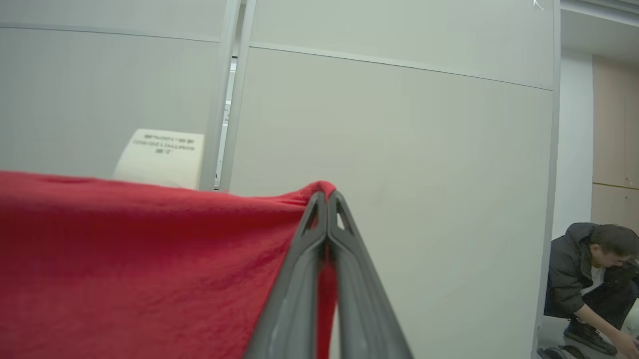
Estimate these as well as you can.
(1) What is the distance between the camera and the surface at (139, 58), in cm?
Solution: 71.8
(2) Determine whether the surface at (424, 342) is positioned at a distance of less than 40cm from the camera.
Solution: Nope
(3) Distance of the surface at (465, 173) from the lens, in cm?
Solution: 74.7
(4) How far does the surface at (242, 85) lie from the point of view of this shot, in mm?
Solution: 725
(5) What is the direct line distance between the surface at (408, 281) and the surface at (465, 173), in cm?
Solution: 36.9
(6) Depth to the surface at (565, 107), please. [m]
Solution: 1.730
